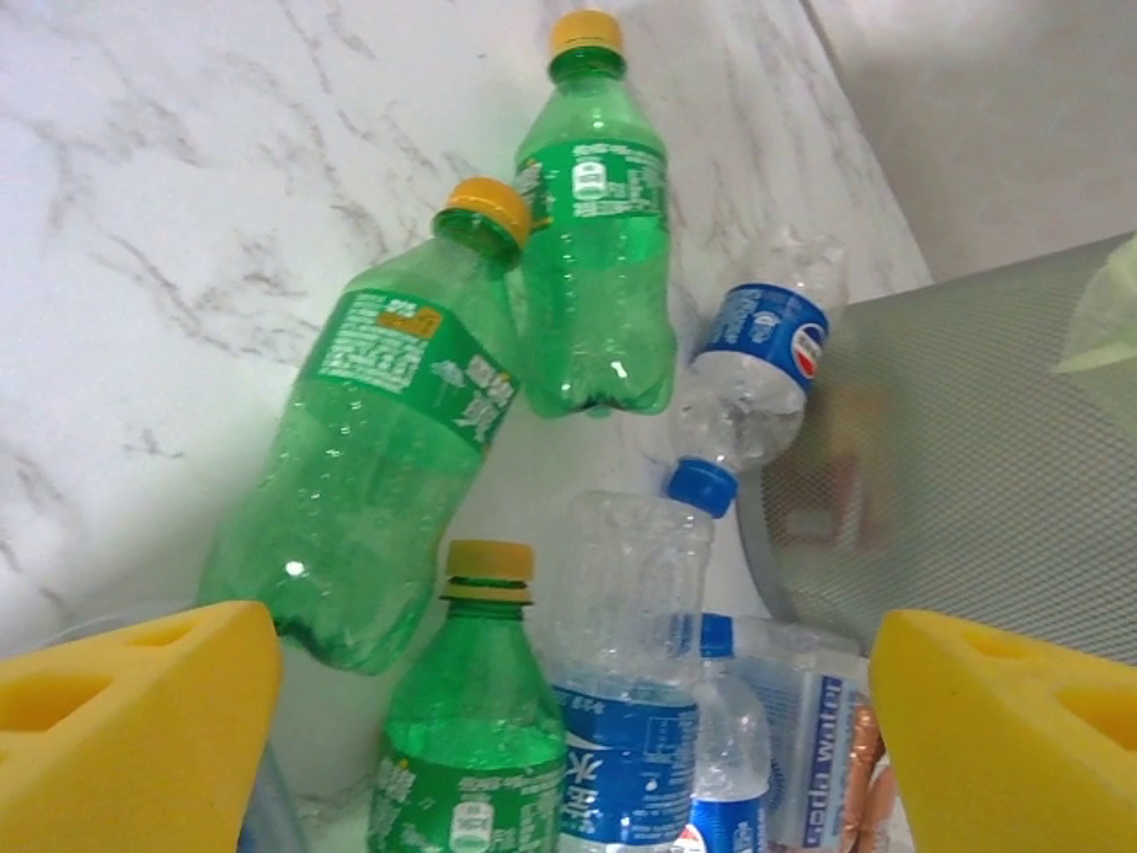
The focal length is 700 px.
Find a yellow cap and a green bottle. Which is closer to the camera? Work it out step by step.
Yellow cap: pixel (487, 196), depth ~ 23.2 cm
Green bottle: pixel (471, 750), depth ~ 20.4 cm
Compare the depths: 20.4 < 23.2
Answer: green bottle
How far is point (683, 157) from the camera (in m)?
0.38
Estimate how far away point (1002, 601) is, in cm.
29.1
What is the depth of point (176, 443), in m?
0.20
